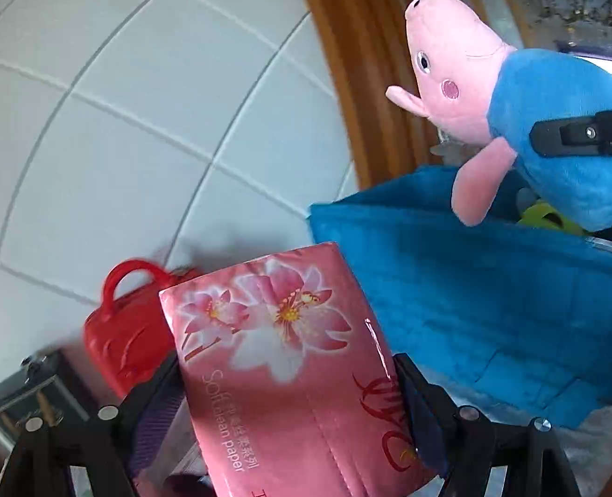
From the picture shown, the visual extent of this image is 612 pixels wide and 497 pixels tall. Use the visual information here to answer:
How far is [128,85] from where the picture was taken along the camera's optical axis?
0.499m

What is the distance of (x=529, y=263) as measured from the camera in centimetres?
22.4

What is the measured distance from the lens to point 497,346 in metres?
0.279

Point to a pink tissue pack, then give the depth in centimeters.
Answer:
(287,381), 9.0 centimeters

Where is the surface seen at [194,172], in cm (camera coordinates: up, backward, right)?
(18.9, -64.5, -26.7)

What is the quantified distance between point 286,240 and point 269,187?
0.165 metres

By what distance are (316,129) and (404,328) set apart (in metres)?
0.677

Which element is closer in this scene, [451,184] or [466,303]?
[466,303]

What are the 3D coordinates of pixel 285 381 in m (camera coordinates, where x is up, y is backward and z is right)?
(-0.045, -0.090, -0.006)

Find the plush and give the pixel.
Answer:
[544,115]

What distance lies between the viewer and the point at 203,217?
675 mm

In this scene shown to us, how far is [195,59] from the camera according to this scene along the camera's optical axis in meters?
0.589

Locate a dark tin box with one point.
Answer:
(31, 395)

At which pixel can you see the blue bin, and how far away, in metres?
(497, 307), 0.268 metres

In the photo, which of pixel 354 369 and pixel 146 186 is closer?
pixel 354 369

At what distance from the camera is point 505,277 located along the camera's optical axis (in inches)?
9.93

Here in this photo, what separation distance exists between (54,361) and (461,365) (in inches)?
30.28

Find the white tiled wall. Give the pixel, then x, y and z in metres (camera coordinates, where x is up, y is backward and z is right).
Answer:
(101,124), at (0.296, -0.480, -0.450)

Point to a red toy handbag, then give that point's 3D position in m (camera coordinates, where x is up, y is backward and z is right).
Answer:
[129, 325], at (-0.134, -0.431, -0.318)

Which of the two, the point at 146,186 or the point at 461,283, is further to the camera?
the point at 146,186

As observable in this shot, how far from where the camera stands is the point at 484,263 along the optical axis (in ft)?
0.885

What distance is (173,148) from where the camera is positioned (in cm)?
60.3

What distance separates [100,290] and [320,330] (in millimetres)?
638
